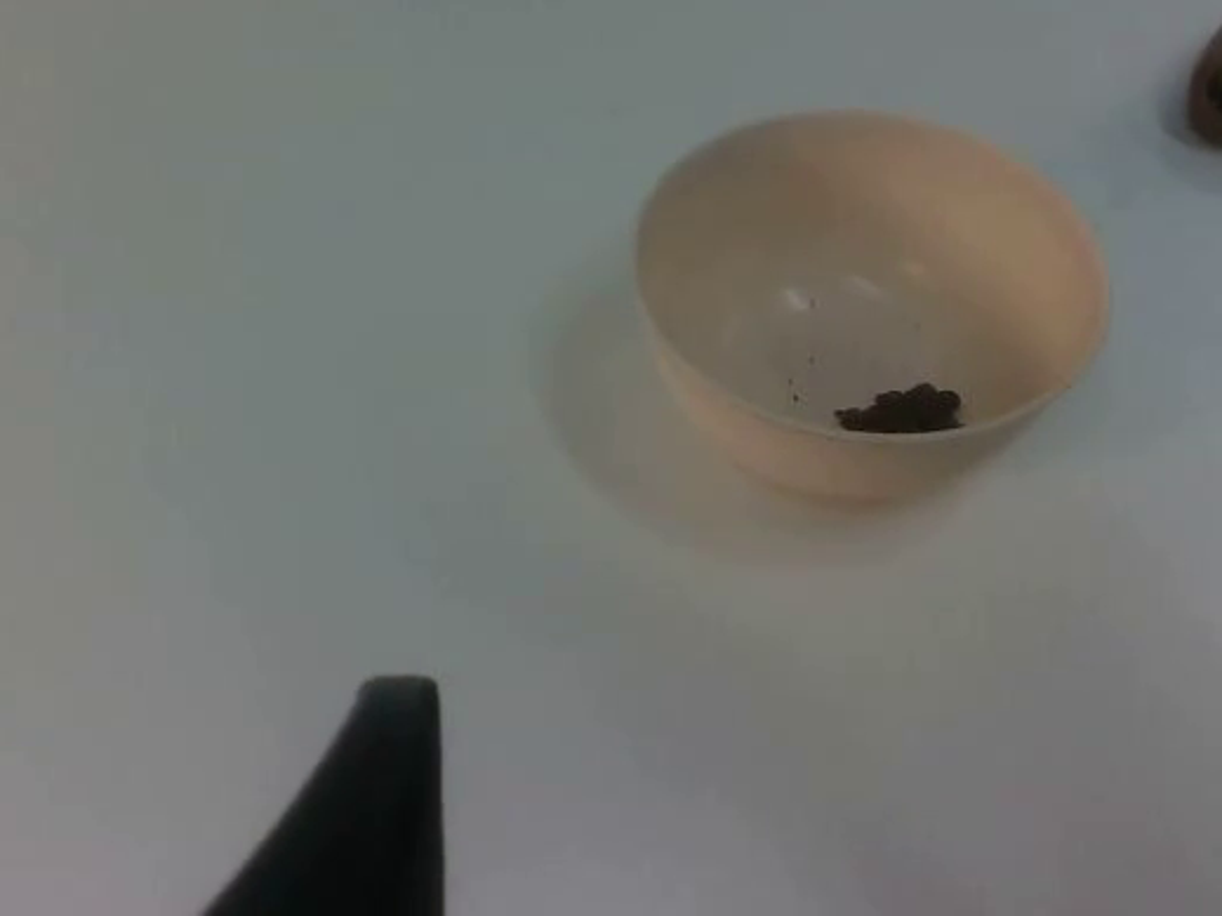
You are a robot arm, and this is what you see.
The bowl has a width of 6 in.
